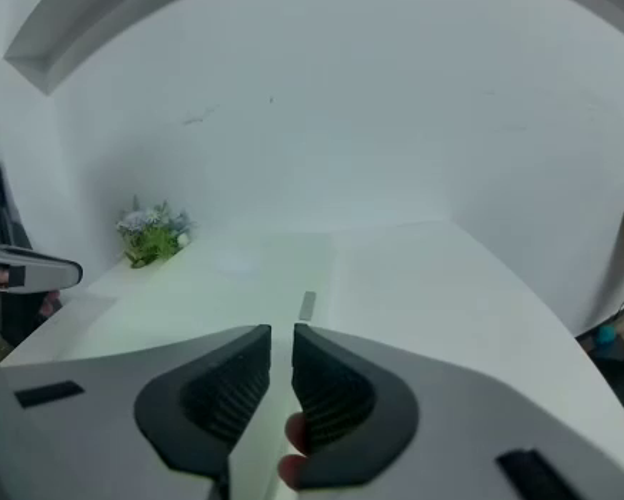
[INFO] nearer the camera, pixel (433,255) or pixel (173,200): pixel (433,255)
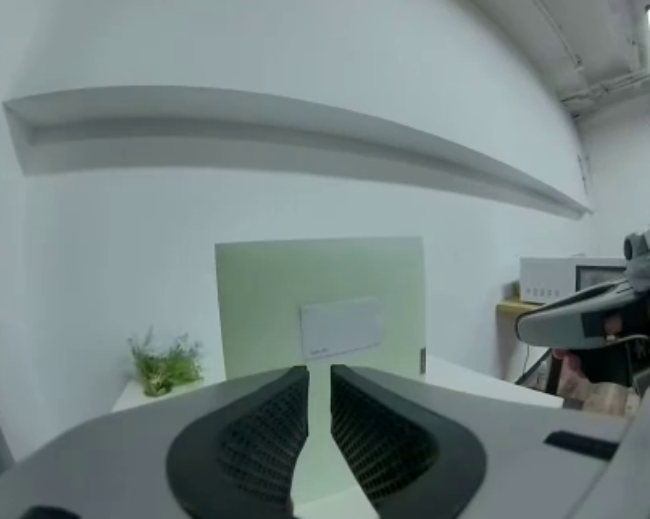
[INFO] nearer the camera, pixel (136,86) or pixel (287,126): pixel (136,86)
